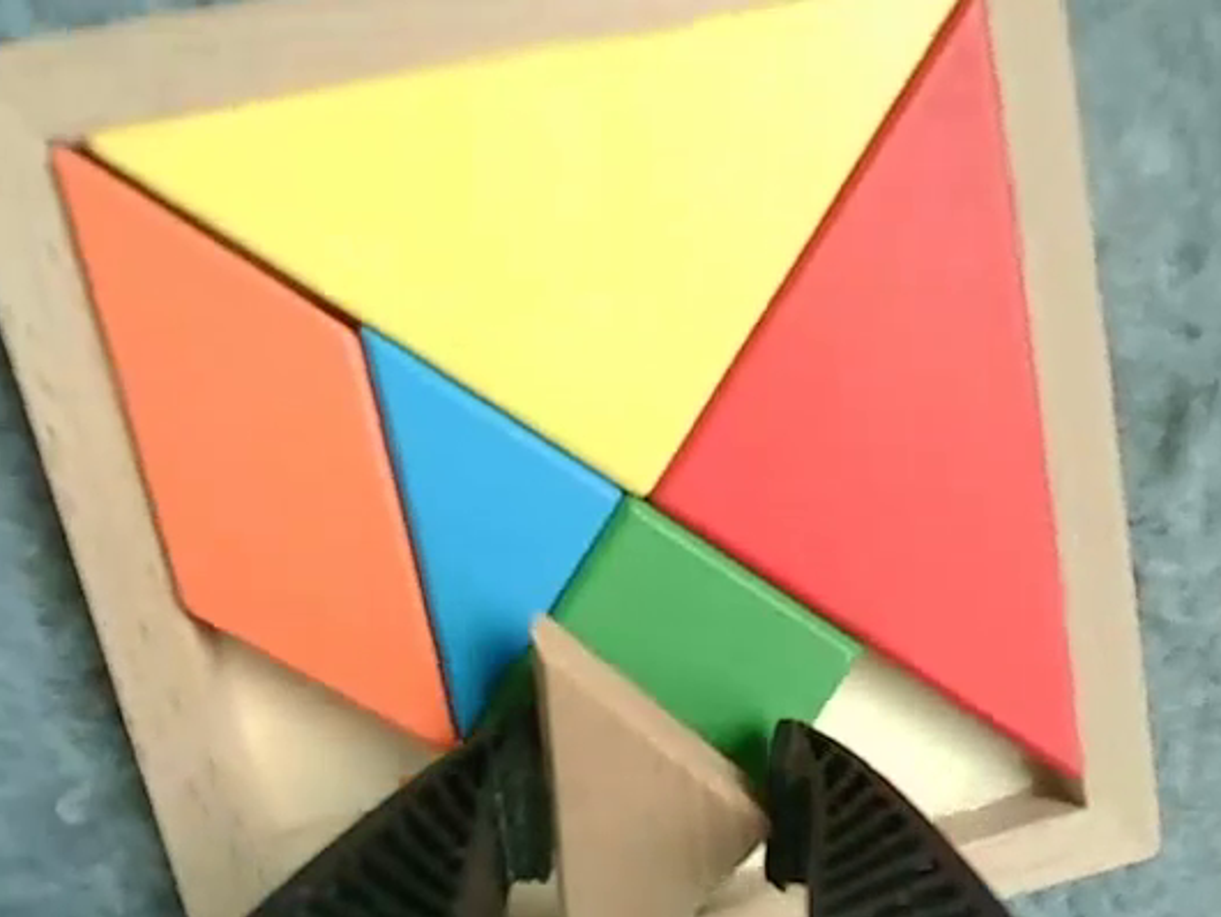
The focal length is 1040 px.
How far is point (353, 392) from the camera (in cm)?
11.1
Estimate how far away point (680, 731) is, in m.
0.12
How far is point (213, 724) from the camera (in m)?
0.12
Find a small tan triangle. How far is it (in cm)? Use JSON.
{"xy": [657, 819], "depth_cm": 11.1}
